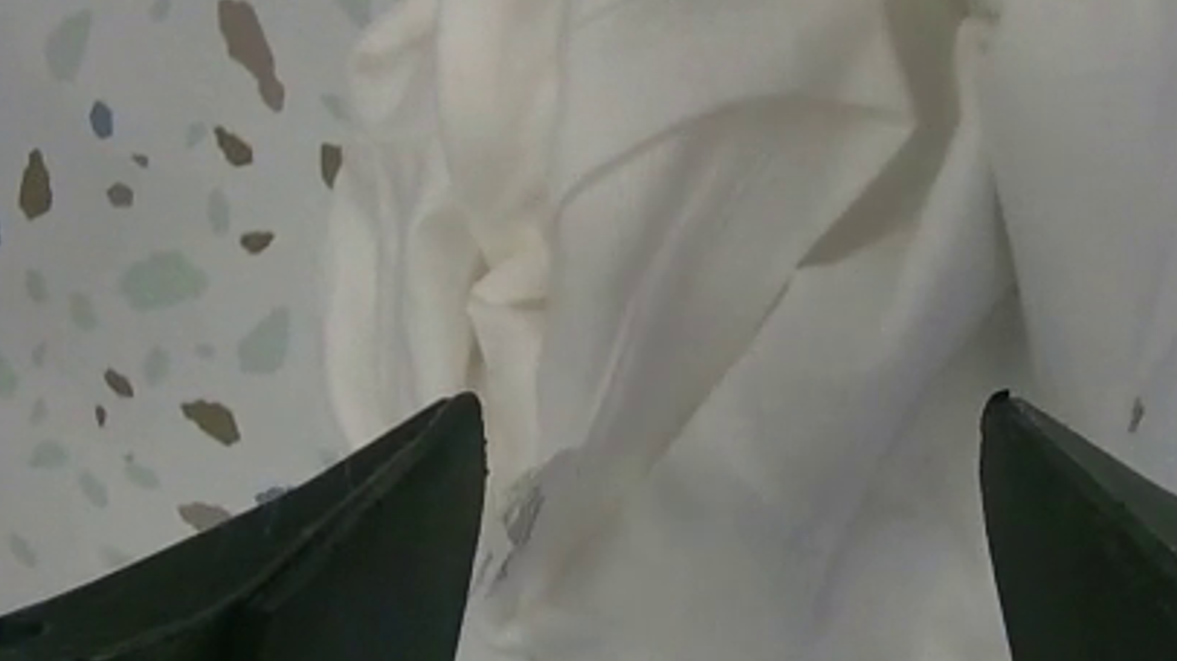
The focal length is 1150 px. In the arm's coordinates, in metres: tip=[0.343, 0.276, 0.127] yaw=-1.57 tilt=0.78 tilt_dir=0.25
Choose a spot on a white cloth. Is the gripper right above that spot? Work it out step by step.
White cloth: at (868, 65)
Spot straight below the gripper: (801, 353)
Offset right in the image ≈ 0.009 m
Offset up in the image ≈ 0.049 m
Image right, in the arm's axes = (cos(yaw), sin(yaw)) = (cos(-1.57), sin(-1.57)) = (0.001, -1.000)
Image up, in the arm's axes = (-sin(yaw), cos(yaw)) = (1.000, 0.001)
Move = offset right × image right + offset up × image up = 0.009 × (0.001, -1.000) + 0.049 × (1.000, 0.001) = (0.049, -0.009) m
New position = tip + move = (0.343, 0.276) + (0.049, -0.009) = (0.392, 0.267) m
Distance to move = √(0.049² + (-0.009)²) = 0.050 m
Lined up (within 0.02 m)? 0.050 ≥ 0.02, so no
